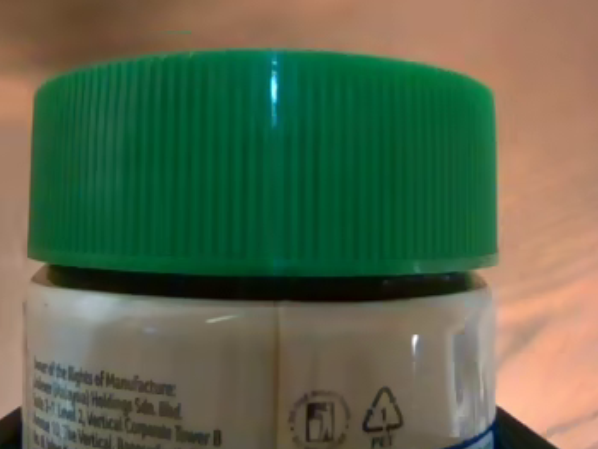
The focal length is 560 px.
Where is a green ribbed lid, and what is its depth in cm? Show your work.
Location: (236, 163)
Edge pixels: (263, 50), (263, 274)
Size in the image = 274 − 50 = 224 px
Physical size ≈ 2.4 cm
Depth = focal length × physical size / size in the image = 560 × 2.4 / 224 = 6.0 cm
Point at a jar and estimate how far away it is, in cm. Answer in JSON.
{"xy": [258, 403], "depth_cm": 5.8}
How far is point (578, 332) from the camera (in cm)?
27.3
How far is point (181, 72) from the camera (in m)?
0.060
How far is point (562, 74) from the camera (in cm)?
24.8
